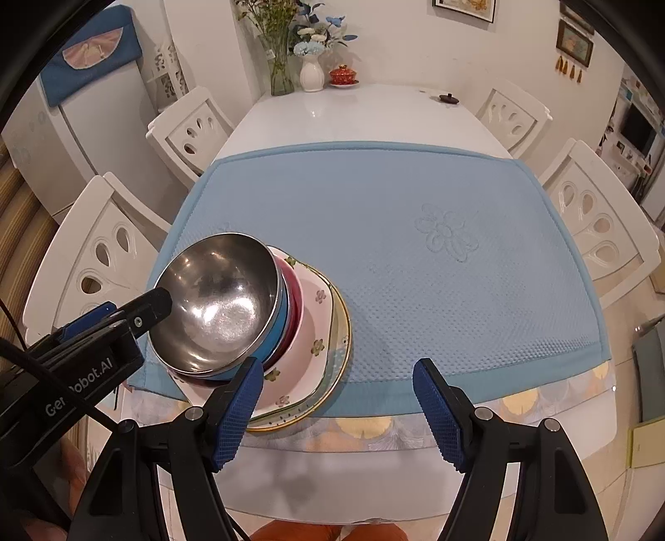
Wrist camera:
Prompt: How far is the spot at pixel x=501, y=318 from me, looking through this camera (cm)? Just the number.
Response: 27.1

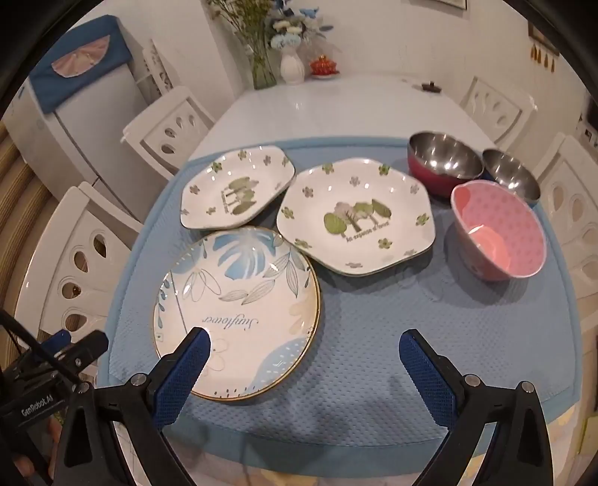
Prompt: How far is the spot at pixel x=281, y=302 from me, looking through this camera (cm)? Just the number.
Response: 23.8

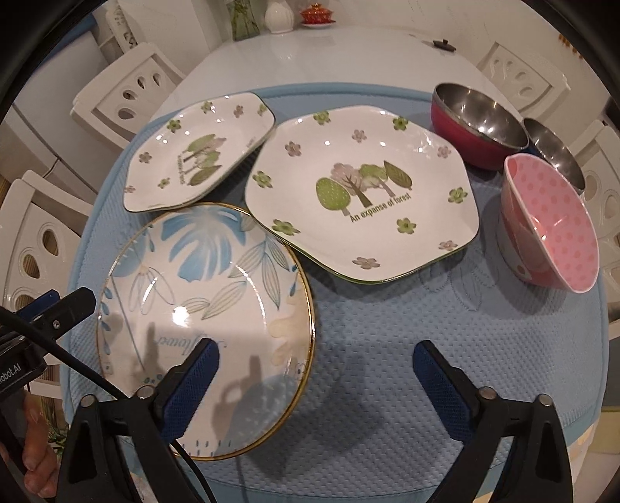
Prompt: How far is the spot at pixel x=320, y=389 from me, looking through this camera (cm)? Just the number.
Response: 14.8

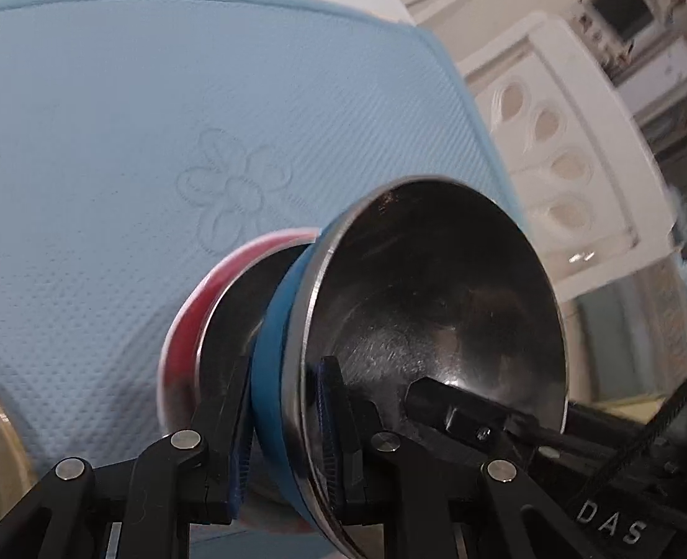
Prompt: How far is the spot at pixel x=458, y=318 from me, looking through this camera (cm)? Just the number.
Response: 16.1

